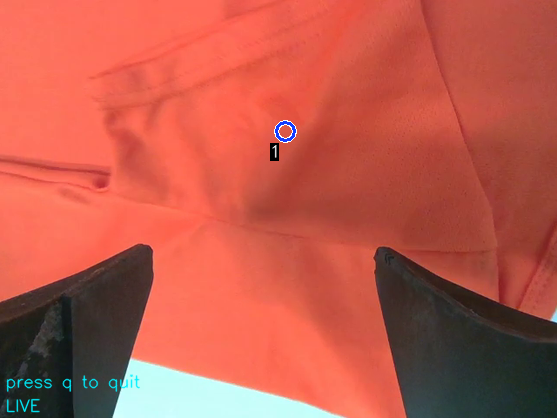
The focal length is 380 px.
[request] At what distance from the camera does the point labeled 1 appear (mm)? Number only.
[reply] 174
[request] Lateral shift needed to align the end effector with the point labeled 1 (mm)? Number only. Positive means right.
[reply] +9
